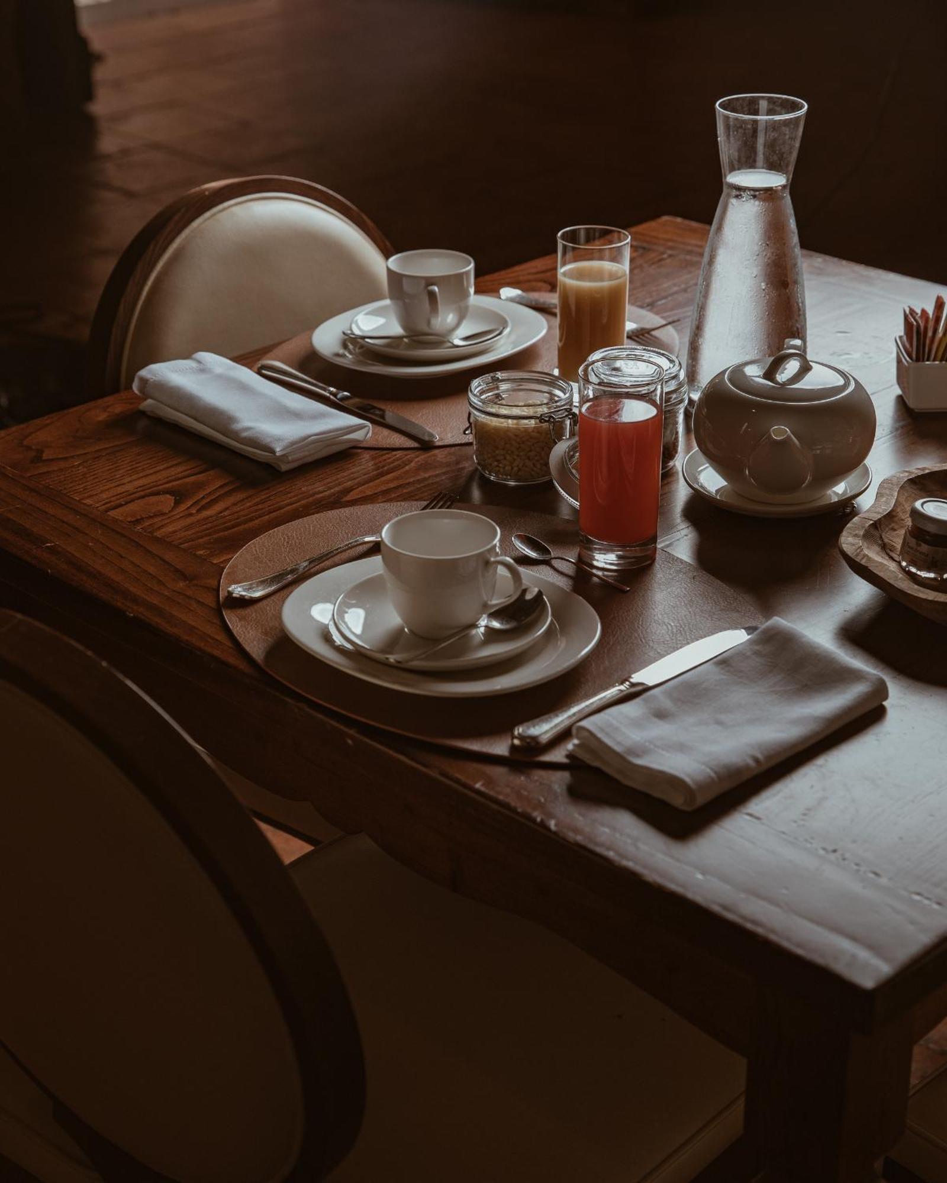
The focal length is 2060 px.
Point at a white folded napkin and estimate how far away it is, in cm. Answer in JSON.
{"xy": [728, 717], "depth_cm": 133.2}
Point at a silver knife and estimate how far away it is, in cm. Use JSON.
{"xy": [628, 688], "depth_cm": 136.5}
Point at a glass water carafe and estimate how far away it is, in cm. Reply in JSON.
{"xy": [750, 241], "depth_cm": 176.0}
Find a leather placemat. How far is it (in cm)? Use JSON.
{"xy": [480, 719], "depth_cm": 135.8}
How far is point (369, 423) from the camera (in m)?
1.79
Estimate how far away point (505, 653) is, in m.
1.39
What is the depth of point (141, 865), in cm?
119.9
